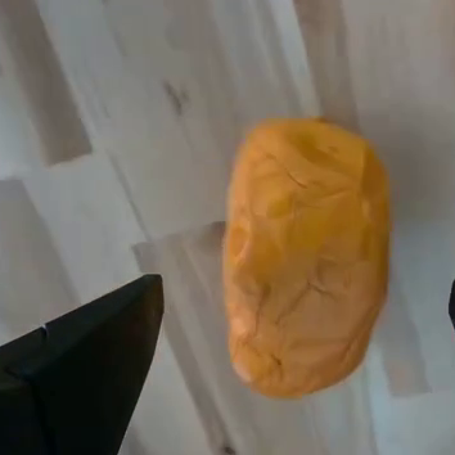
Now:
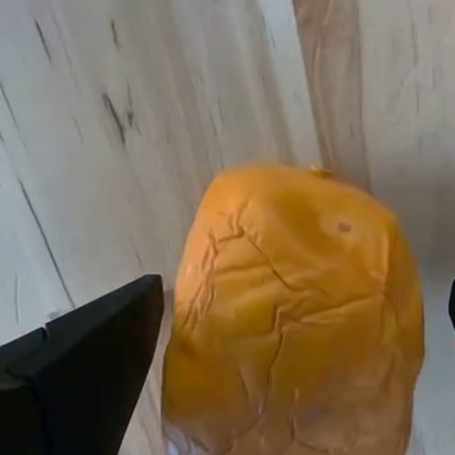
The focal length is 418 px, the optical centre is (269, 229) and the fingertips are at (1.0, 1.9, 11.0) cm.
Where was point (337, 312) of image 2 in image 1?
[331, 198]
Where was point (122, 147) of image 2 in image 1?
[180, 117]
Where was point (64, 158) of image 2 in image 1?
[139, 129]
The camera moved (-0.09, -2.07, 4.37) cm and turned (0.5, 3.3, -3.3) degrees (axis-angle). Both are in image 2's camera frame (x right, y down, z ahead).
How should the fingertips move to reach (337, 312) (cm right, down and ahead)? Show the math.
In image 1: (331, 198)
Lens distortion: small
Corrected for the turn = (331, 198) rotated by (-0.5, -3.3, 3.3) degrees = (308, 205)
Disparity in y = 205 - 312 = -107 px
Pixels from centre = 205 - 229 = -24 px
Depth = (focal length * move down - pixels from centre * move ahead) / disparity = (418 * (-2.07) - (-24) * 4.37) / (-107) = (-865.26 - (-104.88)) / (-107) = -760.38 / (-107) = 7.1 cm
Right of the camera = (x - centre x) * depth / focal length = (337 - 269) * 7.1 / 418 = 1.2 cm
Down from the camera = (y - centre y) * depth / focal length = (312 - 229) * 7.1 / 418 = 1.4 cm
From the fingertips = (right, down, depth) - fingertips = (1.2, 1.4, 7.1) - (1.0, 1.9, 11.0) = (0.2, -0.5, -3.9) cm
If I closed now, would that point be between the fingertips? maybe
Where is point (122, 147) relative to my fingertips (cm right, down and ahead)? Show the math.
In image 1: (180, 117)
Lens distortion: small
Corrected for the turn = (180, 117) rotated by (-0.5, -3.3, 3.3) degrees = (161, 114)
Disparity in x = 161 - 122 = 39 px
Pixels from centre = 161 - 269 = -108 px
Depth = (focal length * move right - pixels from centre * move ahead) / disparity = (418 * (-0.09) - (-108) * 4.37) / 39 = (-37.62 - (-471.96)) / 39 = 434.34 / 39 = 11.1 cm
Right of the camera = (x - centre x) * depth / focal length = (122 - 269) * 11.1 / 418 = -3.9 cm
Down from the camera = (y - centre y) * depth / focal length = (147 - 229) * 11.1 / 418 = -2.2 cm
From the fingertips = (right, down, depth) - fingertips = (-3.9, -2.2, 11.1) - (1.0, 1.9, 11.0) = (-4.9, -4.1, 0.1) cm
If I closed now, would that point be between the fingertips? no
